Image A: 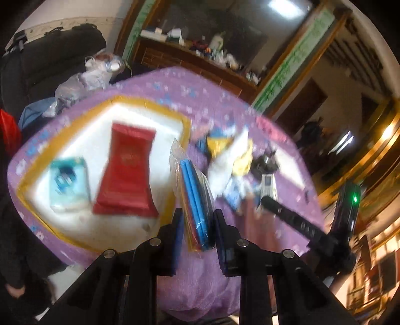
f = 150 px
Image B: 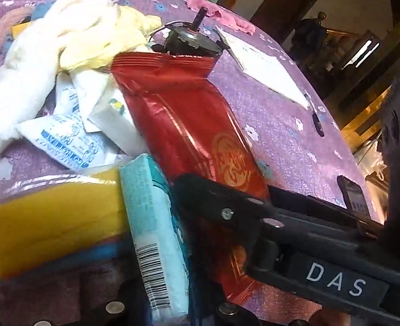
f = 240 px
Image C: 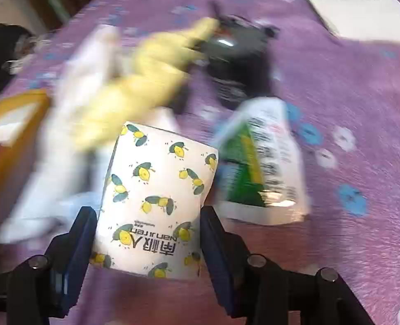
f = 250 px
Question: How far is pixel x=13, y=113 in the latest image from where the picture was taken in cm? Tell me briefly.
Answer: Close to 29cm.

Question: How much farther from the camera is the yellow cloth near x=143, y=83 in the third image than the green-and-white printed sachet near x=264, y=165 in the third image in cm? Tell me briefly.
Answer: 4cm behind.

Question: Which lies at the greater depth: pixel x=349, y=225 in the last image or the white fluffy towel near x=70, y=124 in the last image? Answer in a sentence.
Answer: The white fluffy towel near x=70, y=124 in the last image sits farther back.

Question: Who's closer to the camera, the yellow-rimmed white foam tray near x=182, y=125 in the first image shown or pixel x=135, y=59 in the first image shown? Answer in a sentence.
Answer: The yellow-rimmed white foam tray near x=182, y=125 in the first image shown is closer.

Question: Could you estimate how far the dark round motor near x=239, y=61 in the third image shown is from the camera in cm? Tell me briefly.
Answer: 18cm, roughly.

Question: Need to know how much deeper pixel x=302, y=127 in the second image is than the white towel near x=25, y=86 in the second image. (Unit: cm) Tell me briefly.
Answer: 25cm.

